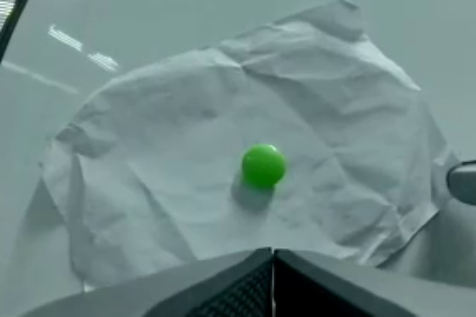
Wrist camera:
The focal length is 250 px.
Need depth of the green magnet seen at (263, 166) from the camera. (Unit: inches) Estimated at 6.5 inches.
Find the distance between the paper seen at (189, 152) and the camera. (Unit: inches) Somewhere near 6.8 inches.
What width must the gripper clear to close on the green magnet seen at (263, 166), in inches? Looks like 1.1 inches.
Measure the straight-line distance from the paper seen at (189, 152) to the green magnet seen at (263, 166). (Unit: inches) It's about 2.1 inches.
